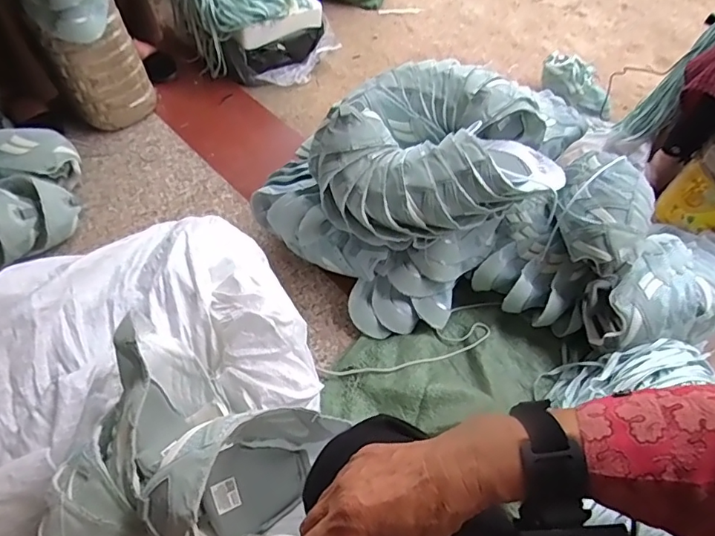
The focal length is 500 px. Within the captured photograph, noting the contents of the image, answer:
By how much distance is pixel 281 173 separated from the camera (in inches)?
40.80

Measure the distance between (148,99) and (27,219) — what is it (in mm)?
456

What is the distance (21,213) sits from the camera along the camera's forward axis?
0.978 meters

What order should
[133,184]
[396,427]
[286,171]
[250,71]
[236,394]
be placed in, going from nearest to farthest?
[396,427], [236,394], [286,171], [133,184], [250,71]

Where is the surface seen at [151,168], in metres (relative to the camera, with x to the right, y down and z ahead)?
(-0.481, -0.234, 1.192)

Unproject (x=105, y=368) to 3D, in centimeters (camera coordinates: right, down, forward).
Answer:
(-29.4, 11.7, 59.5)

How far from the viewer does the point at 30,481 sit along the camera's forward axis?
0.504 metres

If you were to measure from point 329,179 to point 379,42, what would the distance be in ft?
3.457

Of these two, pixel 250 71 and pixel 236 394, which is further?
pixel 250 71

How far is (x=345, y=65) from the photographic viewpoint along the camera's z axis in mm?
1551

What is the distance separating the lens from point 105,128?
4.122 ft

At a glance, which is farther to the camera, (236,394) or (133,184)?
(133,184)

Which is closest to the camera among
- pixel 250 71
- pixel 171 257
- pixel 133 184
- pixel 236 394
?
pixel 236 394

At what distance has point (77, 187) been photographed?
45.10 inches

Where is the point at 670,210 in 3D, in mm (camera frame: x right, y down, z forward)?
(653, -120, 1033)

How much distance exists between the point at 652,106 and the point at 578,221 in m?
0.616

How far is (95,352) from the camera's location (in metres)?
0.665

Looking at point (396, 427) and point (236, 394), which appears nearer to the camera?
point (396, 427)

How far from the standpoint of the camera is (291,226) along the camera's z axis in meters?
0.929

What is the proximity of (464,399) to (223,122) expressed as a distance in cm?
93.0

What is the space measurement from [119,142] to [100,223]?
0.262 m

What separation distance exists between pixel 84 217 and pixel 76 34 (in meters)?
0.379

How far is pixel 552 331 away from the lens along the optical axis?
2.935 ft
